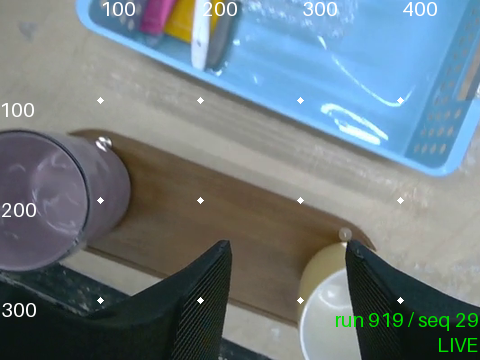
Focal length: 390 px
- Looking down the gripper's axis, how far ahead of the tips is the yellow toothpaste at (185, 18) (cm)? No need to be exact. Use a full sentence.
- Along the tool axis, the yellow toothpaste at (185, 18) sits beyond the tool tip by 25 cm.
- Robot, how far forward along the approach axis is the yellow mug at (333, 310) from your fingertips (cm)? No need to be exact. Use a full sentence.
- Depth-wise, along the approach, the yellow mug at (333, 310) lies in front of the fingers by 7 cm.
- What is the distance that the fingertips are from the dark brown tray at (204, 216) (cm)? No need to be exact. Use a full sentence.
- The gap between the jaw tips and the dark brown tray at (204, 216) is about 20 cm.
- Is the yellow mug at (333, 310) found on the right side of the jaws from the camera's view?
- Yes
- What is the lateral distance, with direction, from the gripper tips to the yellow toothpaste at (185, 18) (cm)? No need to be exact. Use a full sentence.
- The left/right displacement of the yellow toothpaste at (185, 18) relative to the tool tip is 9 cm to the left.
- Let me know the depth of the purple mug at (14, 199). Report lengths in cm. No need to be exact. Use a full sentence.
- The picture puts the purple mug at (14, 199) at a depth of 29 cm.
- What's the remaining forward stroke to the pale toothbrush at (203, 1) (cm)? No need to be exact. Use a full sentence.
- In the gripper's forward direction, the gap from the tips to the pale toothbrush at (203, 1) measures 25 cm.
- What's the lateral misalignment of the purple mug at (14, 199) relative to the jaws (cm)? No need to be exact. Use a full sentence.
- The arm's lateral step to align the jaws with the purple mug at (14, 199) is 21 cm to the left.
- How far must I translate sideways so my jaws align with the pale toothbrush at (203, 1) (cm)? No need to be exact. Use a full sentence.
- To line the gripper up with the pale toothbrush at (203, 1), it needs to move 7 cm to the left.
